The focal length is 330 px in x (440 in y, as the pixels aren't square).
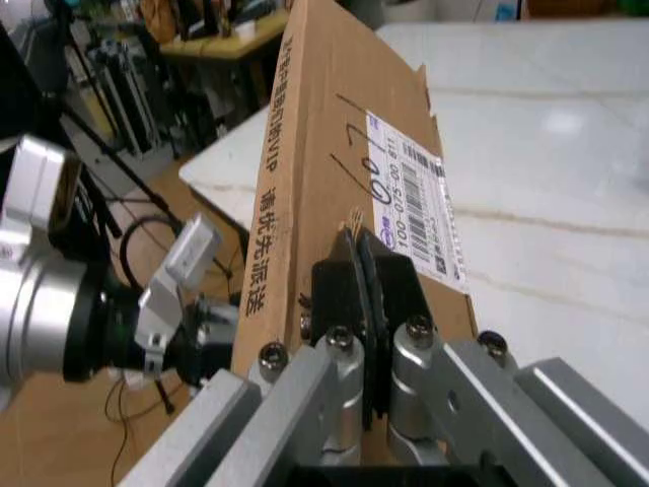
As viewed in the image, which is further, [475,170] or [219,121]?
[219,121]

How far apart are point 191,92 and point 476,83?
6.697ft

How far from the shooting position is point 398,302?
10.2 centimetres

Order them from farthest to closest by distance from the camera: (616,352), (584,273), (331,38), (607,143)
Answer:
1. (607,143)
2. (584,273)
3. (616,352)
4. (331,38)

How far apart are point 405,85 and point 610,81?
20.60 inches

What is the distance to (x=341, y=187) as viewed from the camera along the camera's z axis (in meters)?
0.16

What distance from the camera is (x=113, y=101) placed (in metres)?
2.60

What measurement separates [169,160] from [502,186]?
269.6cm

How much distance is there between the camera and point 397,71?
241mm

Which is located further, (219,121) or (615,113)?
(219,121)

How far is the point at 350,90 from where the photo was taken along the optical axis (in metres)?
0.20

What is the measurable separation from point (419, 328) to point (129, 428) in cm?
149.6

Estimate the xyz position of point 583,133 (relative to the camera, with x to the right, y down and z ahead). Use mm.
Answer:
(380, -120, 468)

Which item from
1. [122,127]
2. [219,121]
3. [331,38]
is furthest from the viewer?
[122,127]

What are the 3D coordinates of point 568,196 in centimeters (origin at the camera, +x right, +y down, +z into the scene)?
(30.4, -4.4, 39.8)

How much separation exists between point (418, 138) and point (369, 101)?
0.04m

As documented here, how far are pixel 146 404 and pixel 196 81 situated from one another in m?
1.53

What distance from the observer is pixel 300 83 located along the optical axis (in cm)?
17.3

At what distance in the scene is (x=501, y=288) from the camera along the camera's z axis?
13.38 inches

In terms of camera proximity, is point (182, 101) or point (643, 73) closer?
point (643, 73)

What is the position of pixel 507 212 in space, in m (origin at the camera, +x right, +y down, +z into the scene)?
(0.233, -0.030, 0.407)

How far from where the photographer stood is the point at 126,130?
2.68 meters

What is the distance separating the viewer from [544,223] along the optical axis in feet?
1.25
